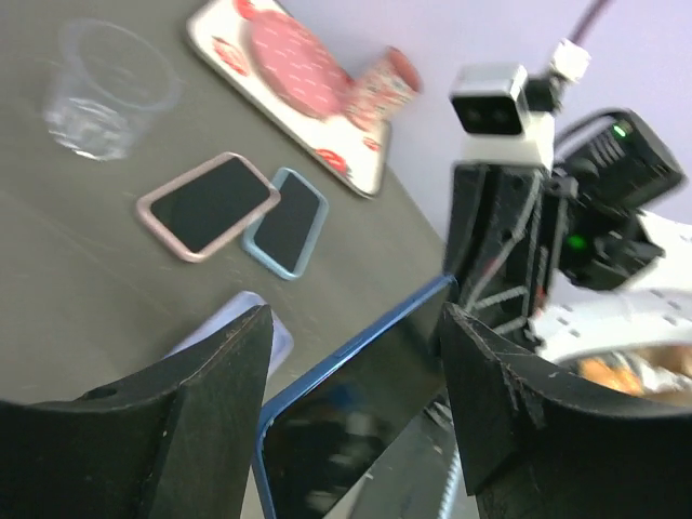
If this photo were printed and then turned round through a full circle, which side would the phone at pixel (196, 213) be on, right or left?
Left.
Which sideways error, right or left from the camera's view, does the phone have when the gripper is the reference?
Left.
